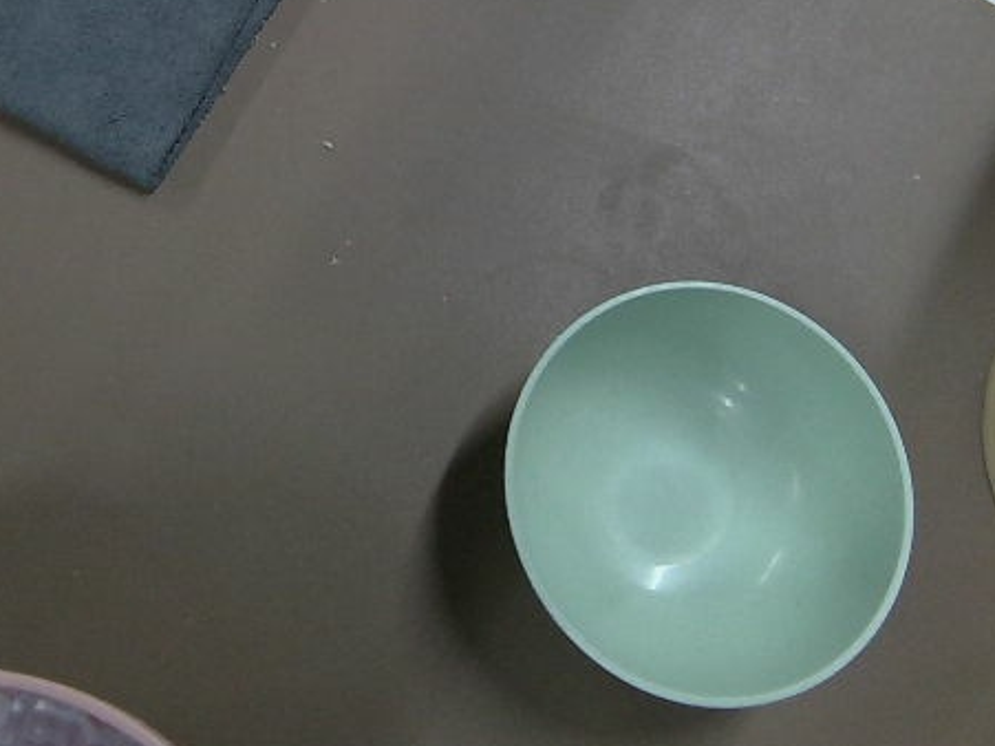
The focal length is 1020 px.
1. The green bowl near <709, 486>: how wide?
Just about 13.3 cm.
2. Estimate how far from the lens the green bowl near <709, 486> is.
The camera is 37.7 cm from the green bowl near <709, 486>.
